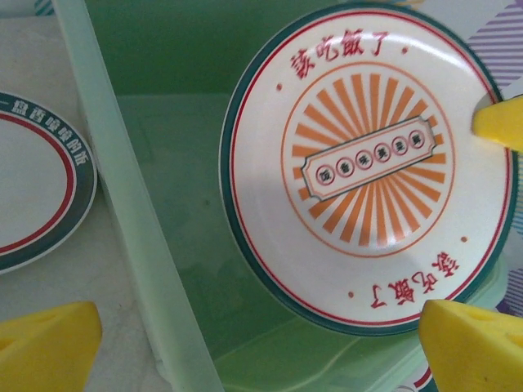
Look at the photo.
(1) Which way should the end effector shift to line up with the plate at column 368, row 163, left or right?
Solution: Right.
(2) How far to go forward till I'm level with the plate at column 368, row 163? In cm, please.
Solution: 10.6 cm.
